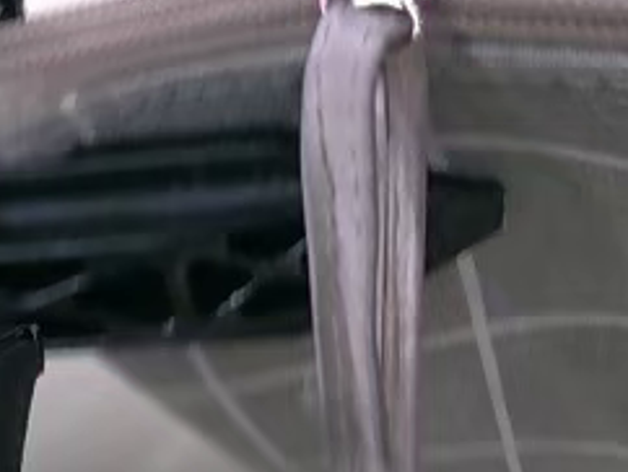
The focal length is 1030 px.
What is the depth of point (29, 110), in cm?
13.3
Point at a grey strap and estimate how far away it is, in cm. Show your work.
Location: (364, 86)
Opposite edges: (314, 326), (418, 327)
Apparent size = √((418 − 314)² + (327 − 326)²) = 104 px
True size ≈ 1.1 cm
Distance from the camera = focal length × true size / apparent size = 1030 × 1.1 / 104 = 10.9 cm
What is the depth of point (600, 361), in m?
0.162
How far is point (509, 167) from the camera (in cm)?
13.0
